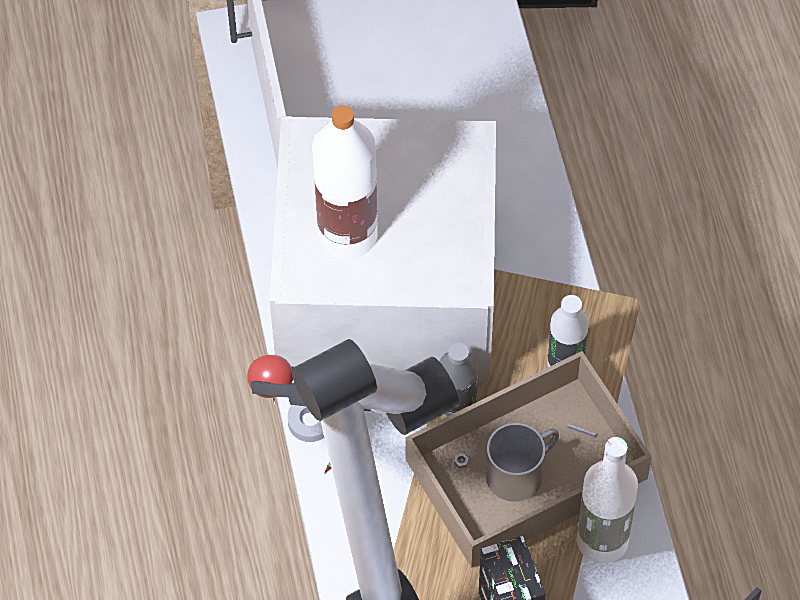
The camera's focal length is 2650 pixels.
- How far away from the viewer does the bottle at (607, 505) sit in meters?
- 3.69 m
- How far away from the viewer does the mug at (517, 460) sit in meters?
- 3.93 m
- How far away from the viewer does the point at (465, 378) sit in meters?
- 3.88 m
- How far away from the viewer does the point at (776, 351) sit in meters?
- 4.73 m
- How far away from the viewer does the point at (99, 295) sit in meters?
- 4.79 m
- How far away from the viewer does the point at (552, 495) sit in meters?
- 3.91 m
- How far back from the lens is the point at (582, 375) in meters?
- 3.97 m
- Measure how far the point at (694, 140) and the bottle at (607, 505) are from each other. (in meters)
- 1.41 m
